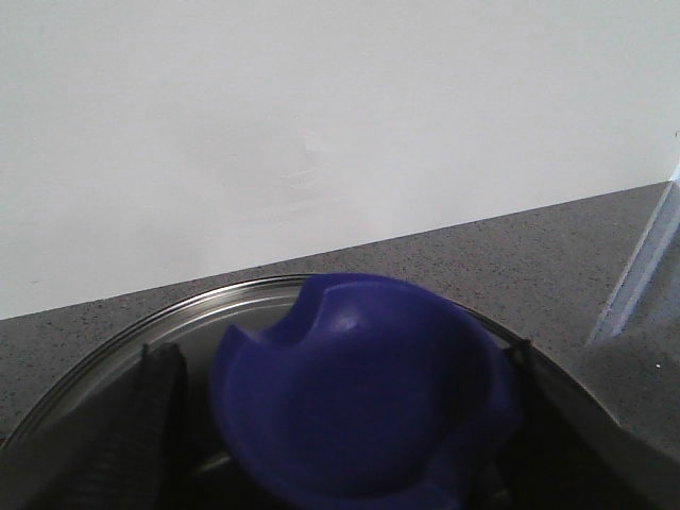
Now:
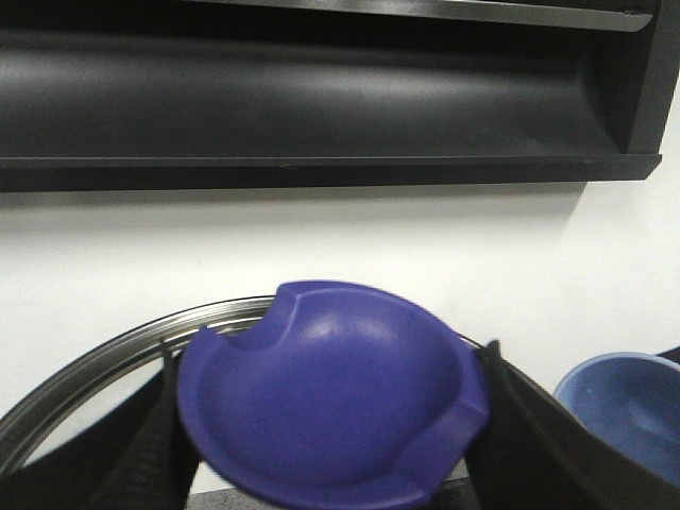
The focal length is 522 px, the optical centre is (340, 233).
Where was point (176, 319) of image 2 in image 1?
moved
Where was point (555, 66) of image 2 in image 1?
out of view
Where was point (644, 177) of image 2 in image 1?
out of view
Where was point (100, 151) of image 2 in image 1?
out of view
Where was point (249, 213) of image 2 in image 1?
out of view
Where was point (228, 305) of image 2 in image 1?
moved
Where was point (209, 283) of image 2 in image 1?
out of view
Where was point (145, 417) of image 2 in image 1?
on the gripper
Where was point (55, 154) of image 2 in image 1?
out of view
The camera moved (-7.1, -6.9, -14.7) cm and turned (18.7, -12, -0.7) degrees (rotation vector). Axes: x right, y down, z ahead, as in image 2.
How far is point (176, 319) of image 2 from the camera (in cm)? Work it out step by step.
Match in image 1: it moved, so can't triangulate
Depth ≈ 17.3 cm
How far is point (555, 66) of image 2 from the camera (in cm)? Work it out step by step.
Match in image 1: out of view, so can't triangulate
Depth ≈ 45.2 cm
